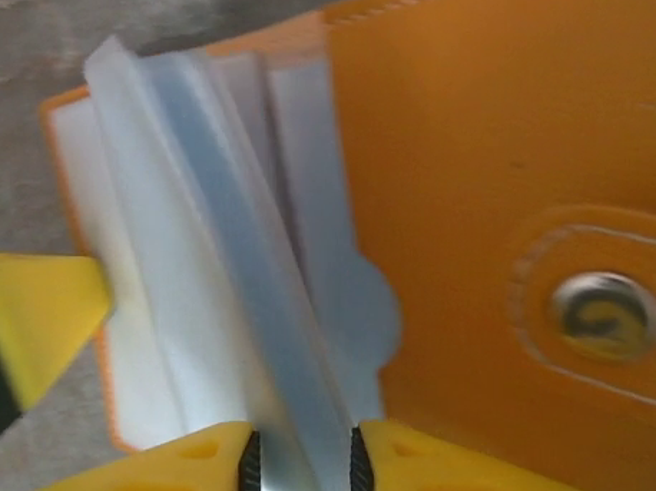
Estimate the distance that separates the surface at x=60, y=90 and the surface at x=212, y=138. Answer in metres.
about 0.067 m
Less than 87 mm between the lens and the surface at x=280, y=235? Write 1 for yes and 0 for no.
0
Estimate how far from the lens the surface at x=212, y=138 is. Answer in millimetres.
about 111 mm
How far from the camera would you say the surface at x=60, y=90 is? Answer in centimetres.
about 14.9 cm
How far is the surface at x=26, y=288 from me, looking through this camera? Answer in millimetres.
about 123 mm
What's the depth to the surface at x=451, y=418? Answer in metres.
about 0.099 m
